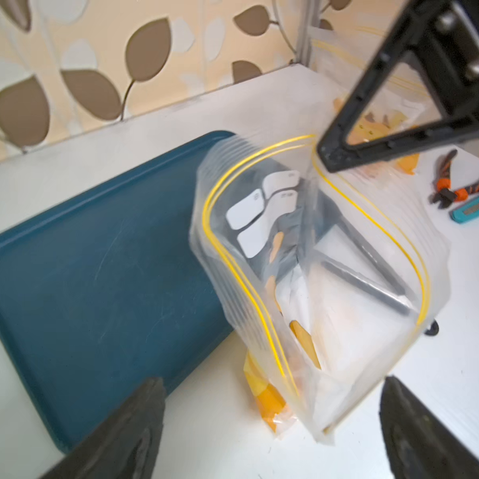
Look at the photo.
Can you see if the blue tray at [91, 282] is left of the fingertips? True or false?
Answer: true
How deep is the blue tray relative to the fingertips, in the gripper's pointing direction? Round it.
Answer: 7 inches
